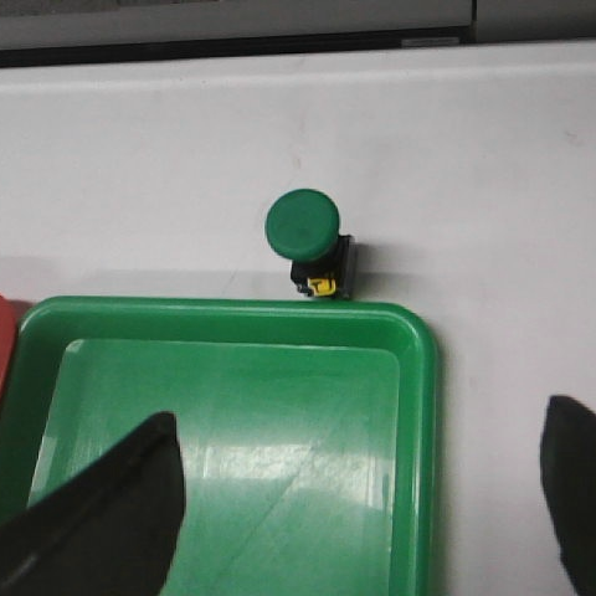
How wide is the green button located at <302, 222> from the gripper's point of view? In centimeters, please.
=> 4 centimeters
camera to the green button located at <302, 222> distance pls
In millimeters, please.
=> 304 millimeters
